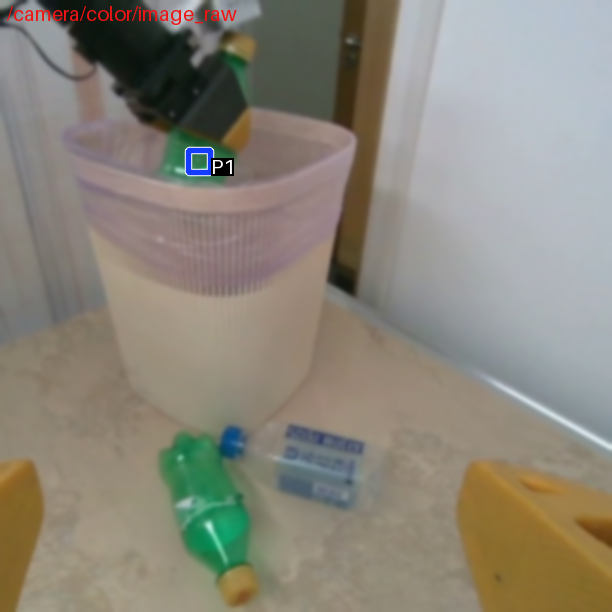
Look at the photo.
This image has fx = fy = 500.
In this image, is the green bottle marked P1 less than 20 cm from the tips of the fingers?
No.
